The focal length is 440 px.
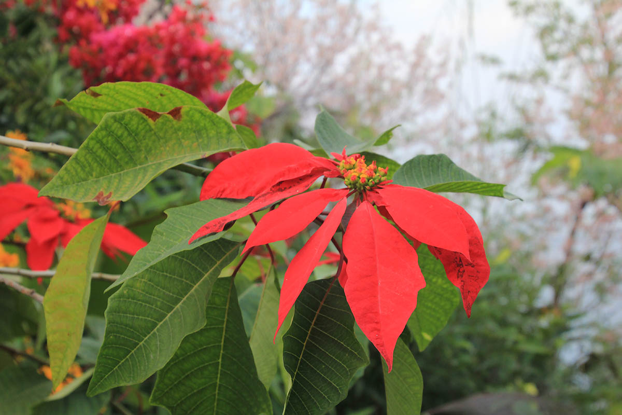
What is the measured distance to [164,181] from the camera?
1418 millimetres

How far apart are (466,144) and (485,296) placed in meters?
1.41

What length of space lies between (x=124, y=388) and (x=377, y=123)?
3343mm

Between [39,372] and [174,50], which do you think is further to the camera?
[174,50]

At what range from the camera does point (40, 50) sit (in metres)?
1.48

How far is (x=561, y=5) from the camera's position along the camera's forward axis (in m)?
2.97

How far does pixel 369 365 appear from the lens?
1.35 m

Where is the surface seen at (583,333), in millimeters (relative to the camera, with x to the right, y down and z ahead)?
(1252, 576, 2014)

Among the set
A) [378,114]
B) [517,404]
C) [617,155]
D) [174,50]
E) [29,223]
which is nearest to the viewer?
[29,223]

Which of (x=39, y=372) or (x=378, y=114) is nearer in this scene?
(x=39, y=372)

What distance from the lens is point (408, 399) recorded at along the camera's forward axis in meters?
0.22

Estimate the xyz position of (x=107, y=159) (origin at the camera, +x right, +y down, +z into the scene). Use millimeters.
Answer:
(-103, -24, 222)

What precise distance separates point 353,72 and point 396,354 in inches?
154

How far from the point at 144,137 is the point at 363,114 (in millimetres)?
3531

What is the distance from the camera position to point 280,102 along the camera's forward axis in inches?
126

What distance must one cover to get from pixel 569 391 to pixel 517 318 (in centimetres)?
32

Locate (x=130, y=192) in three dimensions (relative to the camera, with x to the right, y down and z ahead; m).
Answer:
(-0.09, -0.01, 0.22)

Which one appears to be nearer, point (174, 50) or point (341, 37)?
point (174, 50)

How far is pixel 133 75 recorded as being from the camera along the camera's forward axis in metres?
1.35

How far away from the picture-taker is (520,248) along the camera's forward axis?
9.24 feet

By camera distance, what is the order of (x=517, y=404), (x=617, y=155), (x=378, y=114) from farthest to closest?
1. (x=378, y=114)
2. (x=617, y=155)
3. (x=517, y=404)

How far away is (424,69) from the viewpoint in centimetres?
403

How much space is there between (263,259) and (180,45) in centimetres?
123
